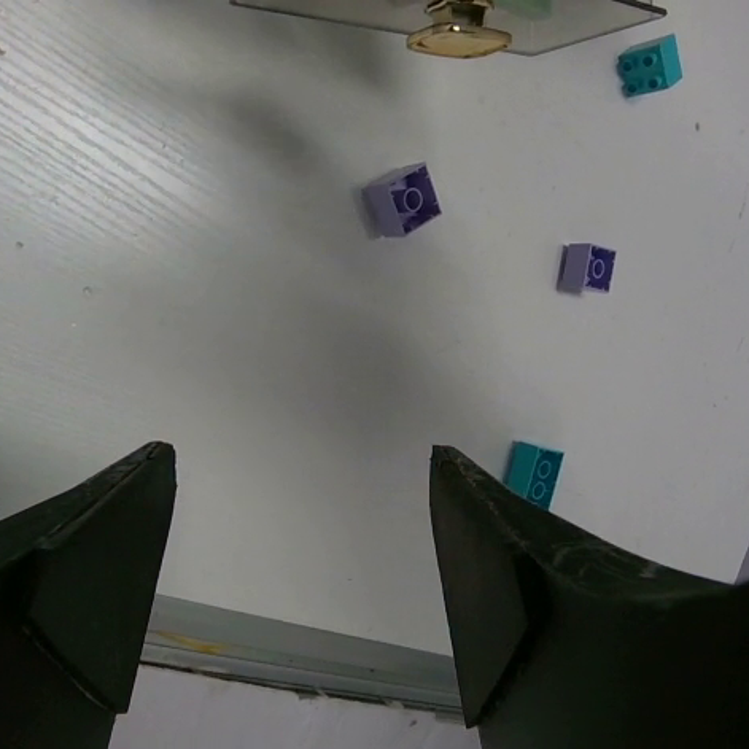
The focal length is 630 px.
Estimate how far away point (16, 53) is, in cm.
26.1
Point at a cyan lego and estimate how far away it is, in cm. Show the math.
Pixel: (649, 64)
Edges: (643, 42), (657, 90)
Apparent span = √((657 - 643)² + (90 - 42)²) = 50 px
Real span ≈ 3.4 cm
Depth = focal length × real span / apparent span = 630 × 3.4 / 50 = 42.8 cm
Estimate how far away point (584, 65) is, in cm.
43.9
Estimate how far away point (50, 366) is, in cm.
29.0
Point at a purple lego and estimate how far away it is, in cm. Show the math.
Pixel: (403, 202)
Edges: (371, 214), (433, 190)
Apparent span = √((433 - 371)² + (214 - 190)²) = 66 px
Real span ≈ 3.9 cm
Depth = focal length × real span / apparent span = 630 × 3.9 / 66 = 37.2 cm
